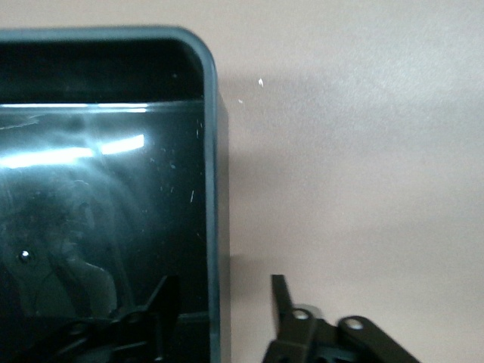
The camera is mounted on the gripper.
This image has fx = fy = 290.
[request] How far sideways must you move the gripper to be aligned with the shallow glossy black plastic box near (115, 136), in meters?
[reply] 0.072 m left.
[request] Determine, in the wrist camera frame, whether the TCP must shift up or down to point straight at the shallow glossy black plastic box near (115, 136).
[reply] Up.
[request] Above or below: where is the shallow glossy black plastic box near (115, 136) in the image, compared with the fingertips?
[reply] Above.
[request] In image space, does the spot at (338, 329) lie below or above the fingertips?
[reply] Below.
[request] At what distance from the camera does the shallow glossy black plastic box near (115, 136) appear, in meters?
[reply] 0.188 m.
